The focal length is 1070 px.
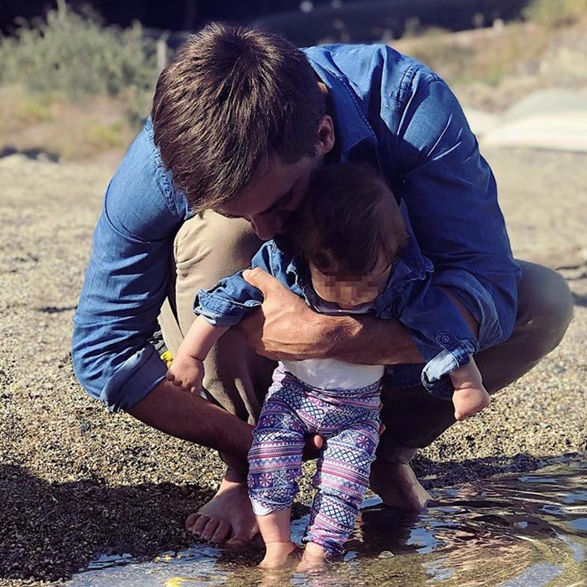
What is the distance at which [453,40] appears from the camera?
832 inches

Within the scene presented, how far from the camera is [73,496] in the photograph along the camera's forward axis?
3.01 meters

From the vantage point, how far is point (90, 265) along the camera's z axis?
2880 millimetres

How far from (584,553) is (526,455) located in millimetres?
955

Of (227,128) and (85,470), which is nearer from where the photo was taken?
(227,128)

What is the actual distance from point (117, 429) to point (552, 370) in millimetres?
1873

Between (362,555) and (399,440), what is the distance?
0.52 metres

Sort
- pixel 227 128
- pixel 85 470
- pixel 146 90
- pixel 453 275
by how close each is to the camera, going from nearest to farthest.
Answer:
pixel 227 128 → pixel 453 275 → pixel 85 470 → pixel 146 90

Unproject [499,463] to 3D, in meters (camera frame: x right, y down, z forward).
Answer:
(0.67, 0.55, 3.48)

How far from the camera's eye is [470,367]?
2.62 m

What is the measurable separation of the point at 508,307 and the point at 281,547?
2.81 feet

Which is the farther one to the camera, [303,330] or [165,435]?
[165,435]

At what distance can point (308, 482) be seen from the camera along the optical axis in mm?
3250

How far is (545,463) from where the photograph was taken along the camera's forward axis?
348cm

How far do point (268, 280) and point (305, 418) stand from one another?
14.4 inches

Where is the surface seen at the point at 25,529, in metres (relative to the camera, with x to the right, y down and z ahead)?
(-0.70, 0.62, 2.81)

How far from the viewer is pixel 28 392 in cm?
367

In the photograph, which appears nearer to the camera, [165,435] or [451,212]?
[451,212]

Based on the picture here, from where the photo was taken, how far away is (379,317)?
271 centimetres

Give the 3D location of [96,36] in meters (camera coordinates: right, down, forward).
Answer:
(-2.73, -3.57, 14.93)

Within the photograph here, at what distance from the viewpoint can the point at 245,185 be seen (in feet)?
7.52

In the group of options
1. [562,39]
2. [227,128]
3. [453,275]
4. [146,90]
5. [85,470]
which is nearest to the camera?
[227,128]

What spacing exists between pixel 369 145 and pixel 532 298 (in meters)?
0.76
